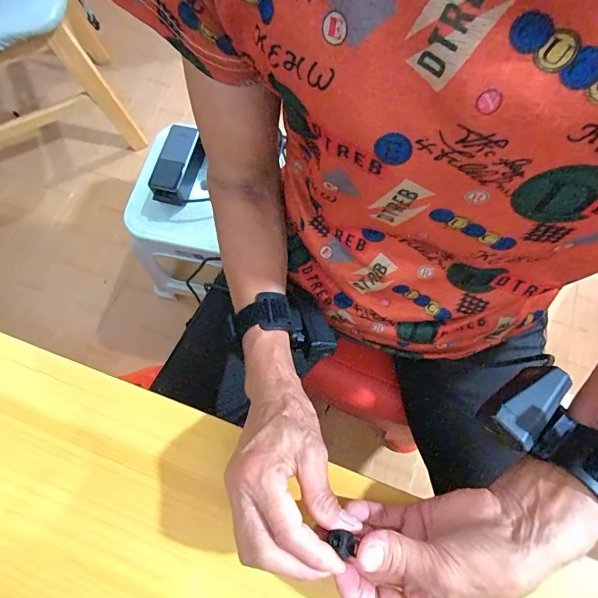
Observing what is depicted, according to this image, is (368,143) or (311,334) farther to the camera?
(311,334)

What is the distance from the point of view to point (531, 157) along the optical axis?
6.59 inches

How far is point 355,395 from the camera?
50.2 cm

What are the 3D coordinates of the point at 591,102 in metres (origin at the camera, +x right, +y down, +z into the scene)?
(0.110, -0.074, 0.141)

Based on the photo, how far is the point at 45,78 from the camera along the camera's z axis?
922 mm

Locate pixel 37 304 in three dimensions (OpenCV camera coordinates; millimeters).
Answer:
(-529, 11, 772)

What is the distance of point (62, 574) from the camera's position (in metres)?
0.281

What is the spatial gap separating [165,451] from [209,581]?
3.89 inches

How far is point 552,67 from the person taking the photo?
0.142 metres

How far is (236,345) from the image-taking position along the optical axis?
41.5 cm

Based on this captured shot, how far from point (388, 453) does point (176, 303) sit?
0.533 metres

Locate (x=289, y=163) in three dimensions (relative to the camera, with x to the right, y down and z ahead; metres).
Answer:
(-0.008, -0.118, 0.330)

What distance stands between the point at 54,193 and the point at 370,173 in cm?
88.2

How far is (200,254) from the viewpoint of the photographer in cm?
62.8

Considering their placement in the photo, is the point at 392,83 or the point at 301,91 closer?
the point at 392,83

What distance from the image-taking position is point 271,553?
0.738 ft

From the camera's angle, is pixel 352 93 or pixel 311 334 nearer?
pixel 352 93

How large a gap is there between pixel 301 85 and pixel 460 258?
15.8 centimetres

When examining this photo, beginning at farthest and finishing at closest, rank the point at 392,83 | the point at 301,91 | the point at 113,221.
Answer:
the point at 113,221
the point at 301,91
the point at 392,83

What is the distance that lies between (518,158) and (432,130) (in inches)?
1.59

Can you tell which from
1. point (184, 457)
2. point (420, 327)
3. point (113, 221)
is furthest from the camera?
point (113, 221)

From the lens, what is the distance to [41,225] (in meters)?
0.824

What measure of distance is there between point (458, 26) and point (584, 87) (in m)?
0.052
